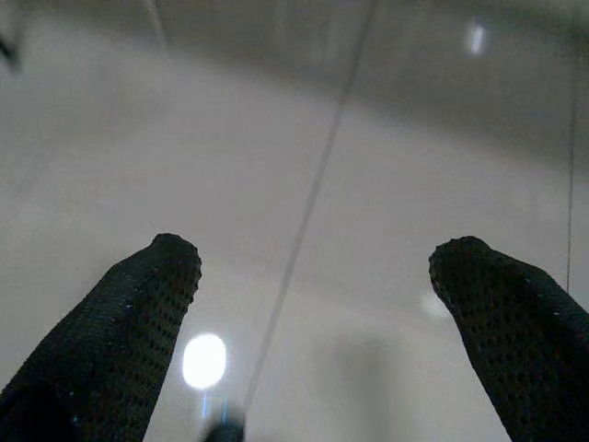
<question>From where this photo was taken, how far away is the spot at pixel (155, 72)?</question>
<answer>Estimated at 868 mm.</answer>
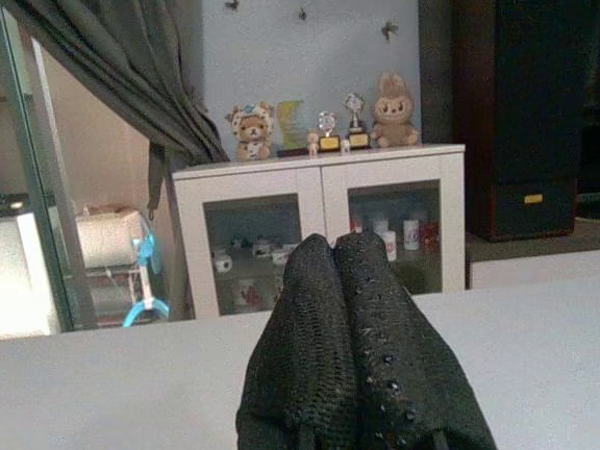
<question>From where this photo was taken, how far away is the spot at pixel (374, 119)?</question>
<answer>Estimated at 1177 mm.</answer>
